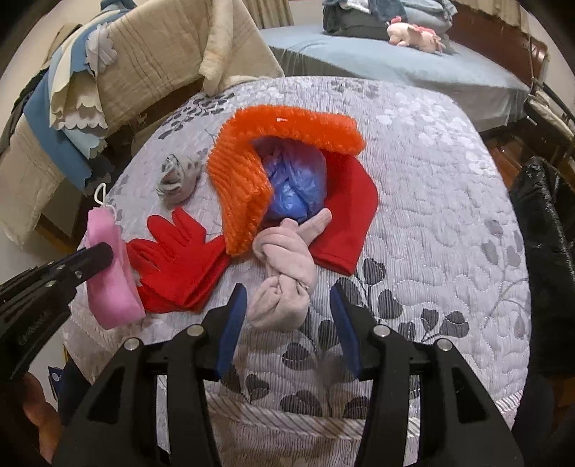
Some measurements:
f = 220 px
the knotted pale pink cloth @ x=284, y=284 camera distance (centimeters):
12.6
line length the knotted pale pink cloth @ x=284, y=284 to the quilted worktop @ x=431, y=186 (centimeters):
17.3
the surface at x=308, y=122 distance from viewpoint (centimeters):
12.2
